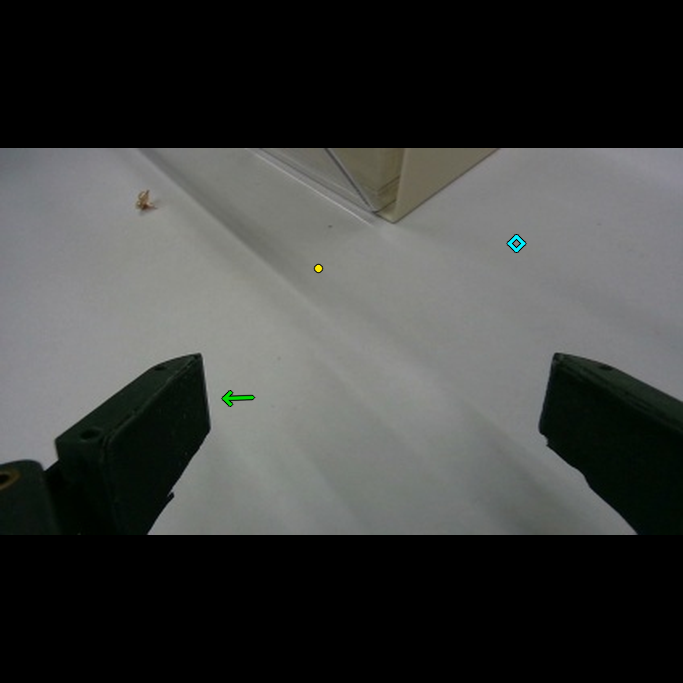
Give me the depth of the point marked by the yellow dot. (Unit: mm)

175 mm.

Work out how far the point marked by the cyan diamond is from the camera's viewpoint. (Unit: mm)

About 166 mm from the camera.

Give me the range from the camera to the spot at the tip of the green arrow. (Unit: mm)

About 141 mm from the camera.

